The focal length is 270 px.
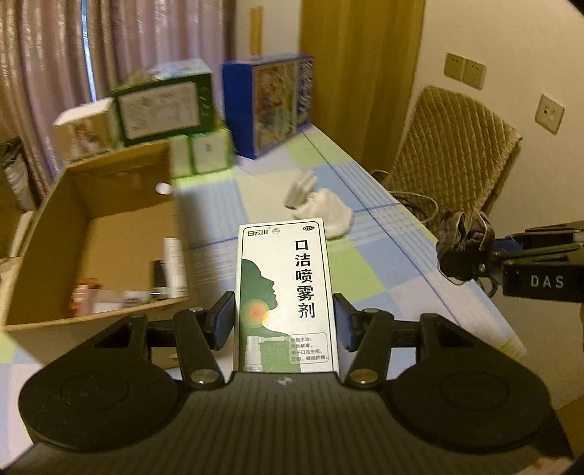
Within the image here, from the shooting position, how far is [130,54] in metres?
1.03

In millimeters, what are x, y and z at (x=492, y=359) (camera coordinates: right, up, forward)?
(58, -36, 53)

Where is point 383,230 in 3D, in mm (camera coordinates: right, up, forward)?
(176, 2, 469)

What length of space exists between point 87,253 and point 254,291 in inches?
15.92

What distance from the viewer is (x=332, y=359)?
0.12m

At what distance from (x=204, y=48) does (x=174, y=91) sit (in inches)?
42.88

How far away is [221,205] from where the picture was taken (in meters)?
0.50

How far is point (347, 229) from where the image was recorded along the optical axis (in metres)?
0.46

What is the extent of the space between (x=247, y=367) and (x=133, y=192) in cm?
44.0

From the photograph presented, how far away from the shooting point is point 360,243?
44.1 centimetres

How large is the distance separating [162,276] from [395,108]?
101.2cm

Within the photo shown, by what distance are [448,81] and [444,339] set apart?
3.299 ft

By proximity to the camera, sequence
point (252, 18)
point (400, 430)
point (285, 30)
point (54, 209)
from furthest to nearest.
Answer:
point (252, 18), point (285, 30), point (54, 209), point (400, 430)

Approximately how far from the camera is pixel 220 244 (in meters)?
0.43

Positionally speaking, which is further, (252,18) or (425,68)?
(252,18)

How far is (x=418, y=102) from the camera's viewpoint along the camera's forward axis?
82.3 cm

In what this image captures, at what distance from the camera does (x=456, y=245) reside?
0.17 metres

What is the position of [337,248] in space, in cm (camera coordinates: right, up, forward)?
(8.4, -2.7, 43.1)

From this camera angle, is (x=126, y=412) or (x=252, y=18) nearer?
(x=126, y=412)

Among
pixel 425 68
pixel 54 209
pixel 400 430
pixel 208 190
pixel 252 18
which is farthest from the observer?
pixel 252 18

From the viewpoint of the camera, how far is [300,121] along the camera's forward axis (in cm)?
73.8

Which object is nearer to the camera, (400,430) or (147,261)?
(400,430)

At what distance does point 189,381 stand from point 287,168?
578 millimetres
